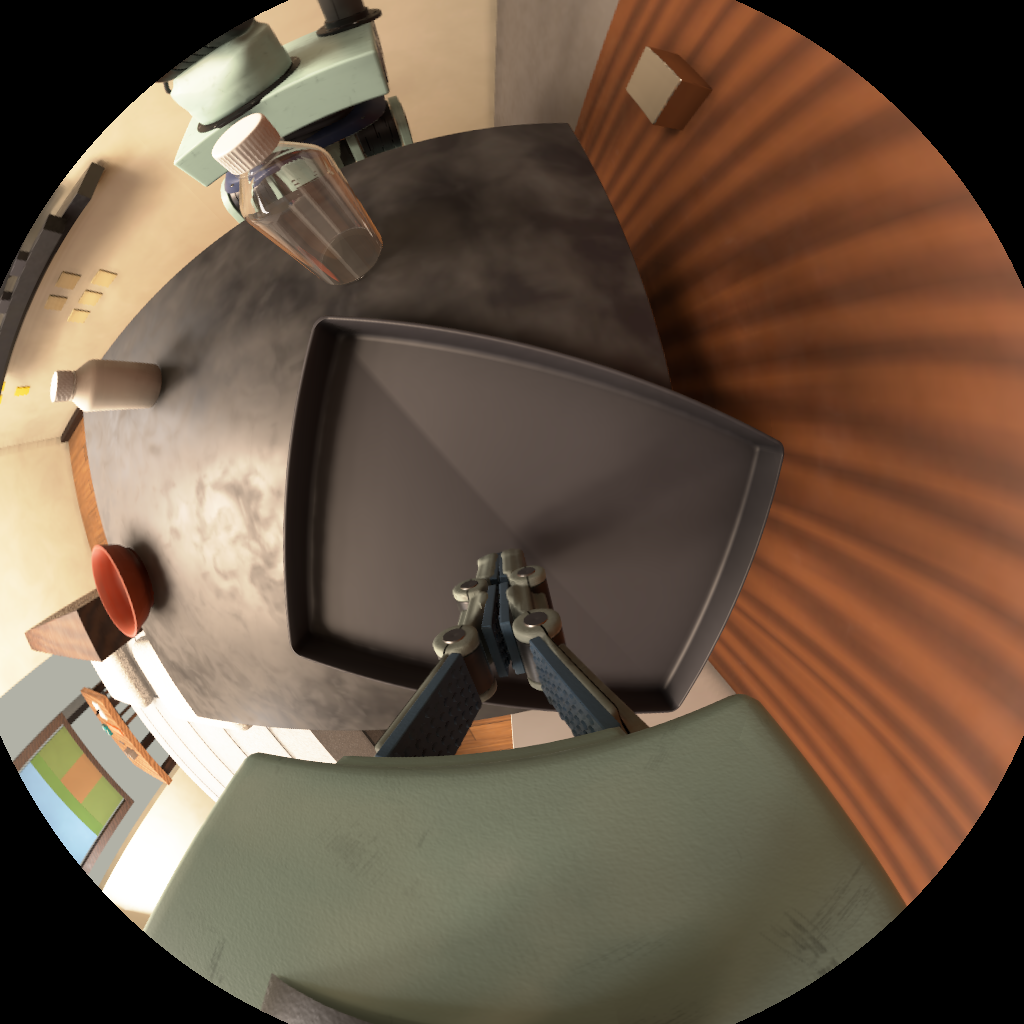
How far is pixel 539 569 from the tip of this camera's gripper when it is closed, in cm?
3.0

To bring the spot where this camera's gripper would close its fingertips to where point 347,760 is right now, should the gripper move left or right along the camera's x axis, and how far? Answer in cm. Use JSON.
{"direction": "left", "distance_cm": 2.8}

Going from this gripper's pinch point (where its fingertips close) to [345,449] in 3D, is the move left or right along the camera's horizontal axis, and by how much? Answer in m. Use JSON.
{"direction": "left", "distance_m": 0.098}

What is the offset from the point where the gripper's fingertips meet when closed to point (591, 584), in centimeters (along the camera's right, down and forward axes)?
(5.6, 1.1, 4.7)

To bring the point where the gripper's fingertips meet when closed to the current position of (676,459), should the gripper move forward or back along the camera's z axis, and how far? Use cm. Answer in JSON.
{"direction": "forward", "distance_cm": 3.0}

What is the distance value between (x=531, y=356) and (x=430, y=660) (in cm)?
21.0

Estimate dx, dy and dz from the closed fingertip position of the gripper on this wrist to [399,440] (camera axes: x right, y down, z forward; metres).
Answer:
(-0.062, -0.079, 0.019)

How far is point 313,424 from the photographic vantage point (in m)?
0.174

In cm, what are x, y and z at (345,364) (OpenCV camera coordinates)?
(-10.0, -8.9, 17.3)

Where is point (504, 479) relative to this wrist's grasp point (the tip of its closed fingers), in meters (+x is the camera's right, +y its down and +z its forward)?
(-0.001, -0.056, 0.028)

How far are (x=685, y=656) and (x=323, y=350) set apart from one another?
0.334 m

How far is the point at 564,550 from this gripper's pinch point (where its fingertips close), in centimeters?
5.6

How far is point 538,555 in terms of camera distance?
20.6 cm

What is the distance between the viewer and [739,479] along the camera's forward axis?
0.202 meters

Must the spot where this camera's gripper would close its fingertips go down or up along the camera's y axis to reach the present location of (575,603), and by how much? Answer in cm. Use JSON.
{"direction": "down", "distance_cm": 2.4}

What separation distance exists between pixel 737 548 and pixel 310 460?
294mm

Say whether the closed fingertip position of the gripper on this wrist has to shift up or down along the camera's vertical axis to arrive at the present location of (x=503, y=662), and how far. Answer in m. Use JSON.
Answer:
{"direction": "down", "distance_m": 0.017}

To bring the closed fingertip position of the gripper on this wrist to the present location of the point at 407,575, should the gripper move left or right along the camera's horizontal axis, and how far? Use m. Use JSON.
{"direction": "left", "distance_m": 0.063}

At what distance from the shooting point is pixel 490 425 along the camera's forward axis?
0.612 feet

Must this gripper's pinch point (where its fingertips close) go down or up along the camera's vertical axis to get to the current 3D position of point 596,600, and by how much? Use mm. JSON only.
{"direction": "down", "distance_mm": 23}
